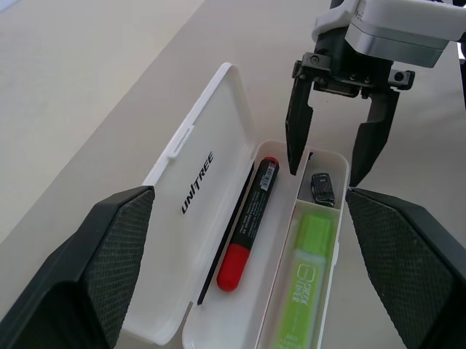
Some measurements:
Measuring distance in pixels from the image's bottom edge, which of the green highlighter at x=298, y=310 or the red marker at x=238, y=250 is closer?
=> the green highlighter
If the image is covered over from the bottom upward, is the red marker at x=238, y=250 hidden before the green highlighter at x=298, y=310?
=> no
